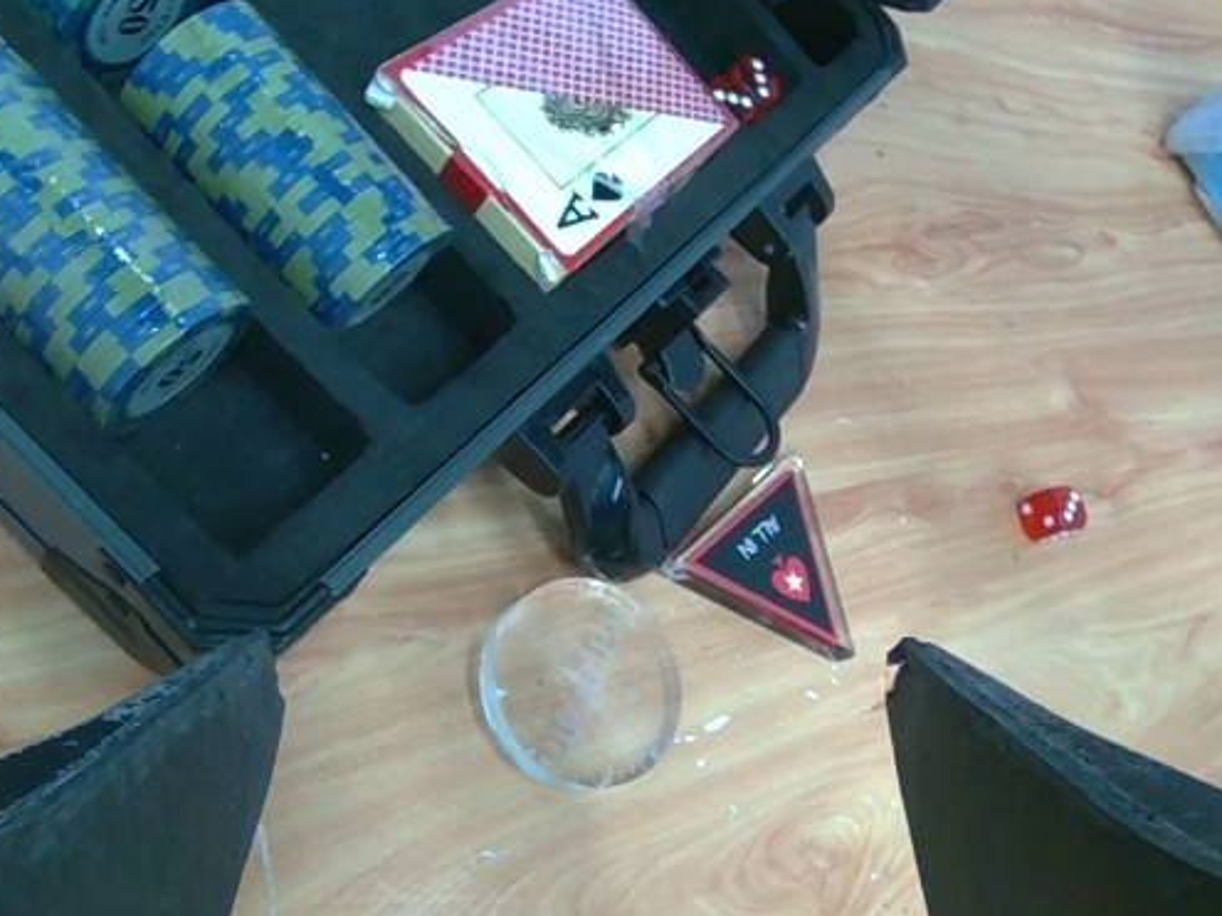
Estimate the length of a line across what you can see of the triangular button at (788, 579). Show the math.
Actual size ≈ 5.9 cm
Edges: (729, 513), (853, 651)
Apparent size = √((853 − 729)² + (651 − 513)²) = 186 px
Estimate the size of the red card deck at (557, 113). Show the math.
Actual size ≈ 6.5 cm
Edges: (472, 18), (646, 211)
Apparent size = √((646 − 472)² + (211 − 18)²) = 260 px
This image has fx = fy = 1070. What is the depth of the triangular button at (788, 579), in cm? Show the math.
Depth = focal length × actual size ÷ apparent size = 1070 × 5.9 ÷ 186 = 33.9 cm
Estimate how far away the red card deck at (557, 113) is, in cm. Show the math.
Depth = focal length × actual size ÷ apparent size = 1070 × 6.5 ÷ 260 = 26.8 cm
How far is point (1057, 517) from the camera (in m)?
0.396
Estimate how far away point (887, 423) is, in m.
0.389
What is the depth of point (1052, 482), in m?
0.427
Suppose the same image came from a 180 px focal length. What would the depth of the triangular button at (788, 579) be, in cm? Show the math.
Depth = focal length × actual size ÷ apparent size = 180 × 5.9 ÷ 186 = 5.7 cm
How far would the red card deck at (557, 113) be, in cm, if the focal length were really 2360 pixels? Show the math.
Depth = focal length × actual size ÷ apparent size = 2360 × 6.5 ÷ 260 = 59.0 cm
